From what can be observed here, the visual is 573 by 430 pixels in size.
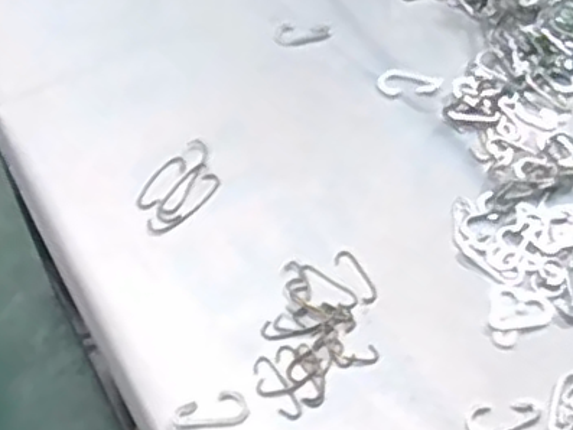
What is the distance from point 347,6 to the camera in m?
0.601

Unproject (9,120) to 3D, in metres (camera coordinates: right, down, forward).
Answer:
(-0.171, -0.058, 0.534)

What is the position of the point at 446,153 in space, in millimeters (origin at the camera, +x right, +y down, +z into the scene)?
(97, -37, 522)

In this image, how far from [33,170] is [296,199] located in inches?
6.15

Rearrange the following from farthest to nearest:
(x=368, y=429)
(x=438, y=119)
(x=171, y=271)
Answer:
(x=438, y=119), (x=171, y=271), (x=368, y=429)

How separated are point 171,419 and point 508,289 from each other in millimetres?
192

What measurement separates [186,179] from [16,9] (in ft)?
0.575

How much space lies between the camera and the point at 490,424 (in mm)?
425

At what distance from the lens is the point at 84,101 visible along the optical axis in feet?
1.758

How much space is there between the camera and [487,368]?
1.452 feet

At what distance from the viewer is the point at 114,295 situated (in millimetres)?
464

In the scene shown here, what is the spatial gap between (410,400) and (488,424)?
3.9cm

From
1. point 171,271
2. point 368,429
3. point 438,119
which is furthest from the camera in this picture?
point 438,119

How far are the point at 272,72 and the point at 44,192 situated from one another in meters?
0.164

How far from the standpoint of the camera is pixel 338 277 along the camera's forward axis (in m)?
0.474

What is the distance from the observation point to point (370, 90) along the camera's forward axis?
55.3 centimetres

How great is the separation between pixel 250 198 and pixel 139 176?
0.067 m

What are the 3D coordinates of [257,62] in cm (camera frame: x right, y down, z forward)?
(-1.9, -9.9, 56.6)

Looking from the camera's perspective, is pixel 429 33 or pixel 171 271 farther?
pixel 429 33

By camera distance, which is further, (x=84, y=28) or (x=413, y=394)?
(x=84, y=28)

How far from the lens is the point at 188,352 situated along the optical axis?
0.442 metres

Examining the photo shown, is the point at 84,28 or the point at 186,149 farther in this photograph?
the point at 84,28

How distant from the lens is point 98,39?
56.7 cm
